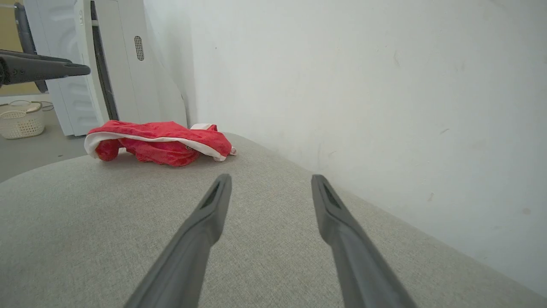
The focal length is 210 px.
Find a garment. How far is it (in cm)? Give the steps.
Location: (162, 142)
Endpoints: (159, 163), (162, 122)
Span in pixels = sqrt((162 - 159)^2 + (163 - 122)^2) = 41 px
Real span ≈ 7.1 cm
Distance from the camera = focal length * real span / span in pixels = 210 * 7.1 / 41 = 36.4 cm
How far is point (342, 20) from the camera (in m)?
0.438
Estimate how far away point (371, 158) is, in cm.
46.7
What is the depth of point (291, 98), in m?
0.591
